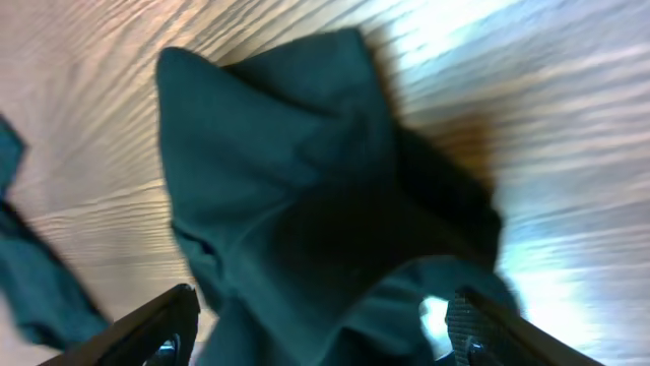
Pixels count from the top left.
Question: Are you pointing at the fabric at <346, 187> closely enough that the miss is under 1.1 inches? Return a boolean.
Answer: True

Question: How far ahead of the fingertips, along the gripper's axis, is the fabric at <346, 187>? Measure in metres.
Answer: 0.100 metres from the fingertips.

